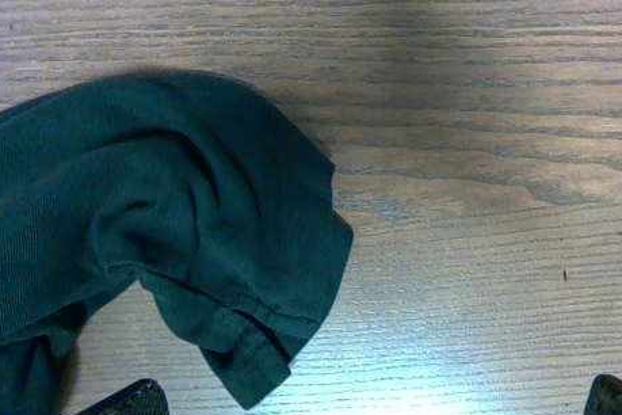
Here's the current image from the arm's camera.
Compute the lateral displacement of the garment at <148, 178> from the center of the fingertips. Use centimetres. left by 9.4
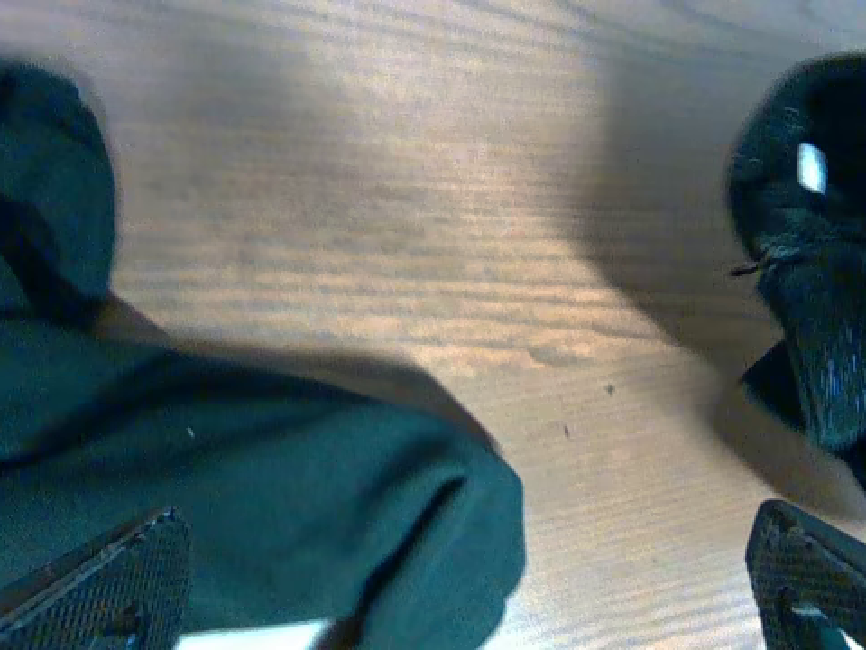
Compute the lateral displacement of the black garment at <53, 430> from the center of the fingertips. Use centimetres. left by 14.0
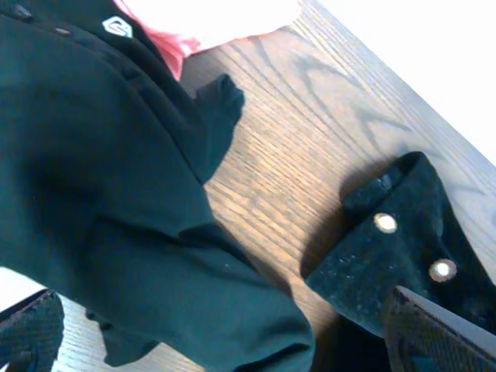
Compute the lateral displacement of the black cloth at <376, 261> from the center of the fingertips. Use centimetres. right by 17.9
